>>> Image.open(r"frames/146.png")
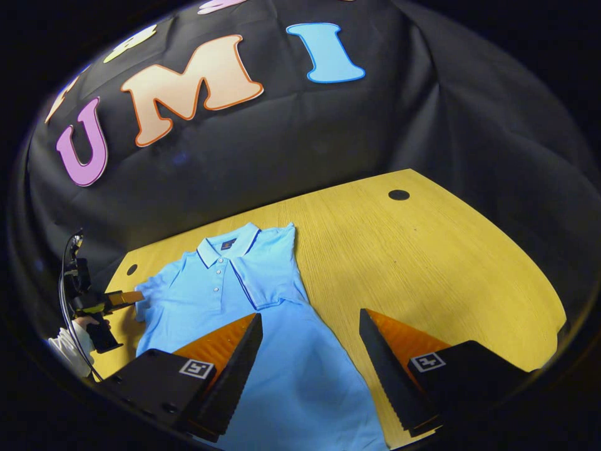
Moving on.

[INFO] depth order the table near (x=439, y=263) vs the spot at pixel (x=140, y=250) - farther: The spot at pixel (x=140, y=250).
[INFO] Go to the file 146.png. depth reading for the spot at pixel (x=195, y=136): 0.405 m.
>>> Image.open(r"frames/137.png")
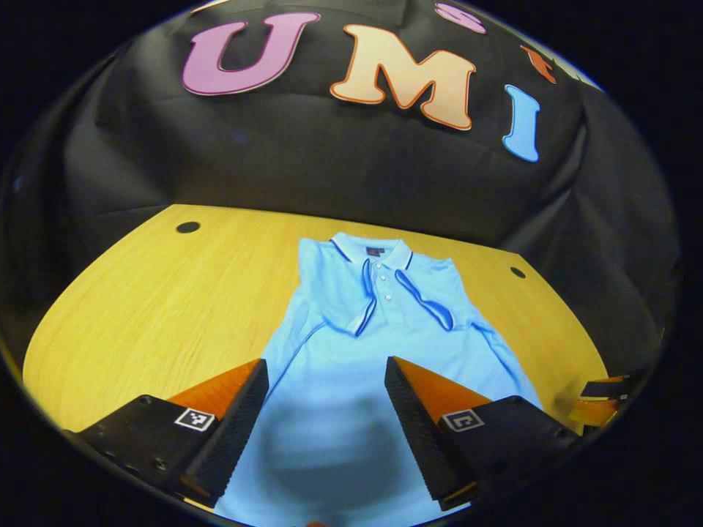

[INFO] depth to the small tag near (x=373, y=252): 0.456 m.
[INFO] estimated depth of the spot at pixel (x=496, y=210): 0.579 m.
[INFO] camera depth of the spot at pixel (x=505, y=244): 0.666 m.
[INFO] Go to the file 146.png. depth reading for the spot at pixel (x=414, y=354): 0.071 m.
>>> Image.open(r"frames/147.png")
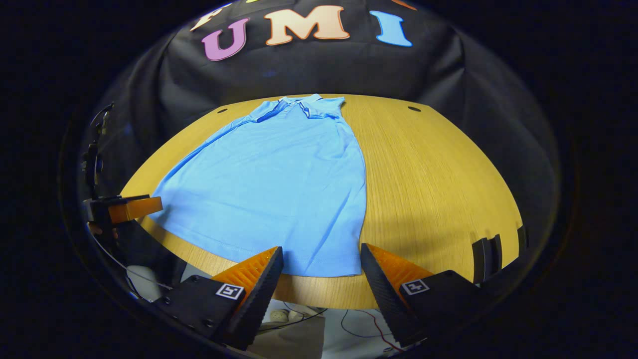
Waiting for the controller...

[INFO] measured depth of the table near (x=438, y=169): 0.218 m.
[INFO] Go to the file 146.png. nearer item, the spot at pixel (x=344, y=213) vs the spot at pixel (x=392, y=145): The spot at pixel (x=344, y=213).
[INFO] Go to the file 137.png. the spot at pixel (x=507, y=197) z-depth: 0.551 m.
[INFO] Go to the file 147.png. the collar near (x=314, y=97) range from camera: 0.500 m.
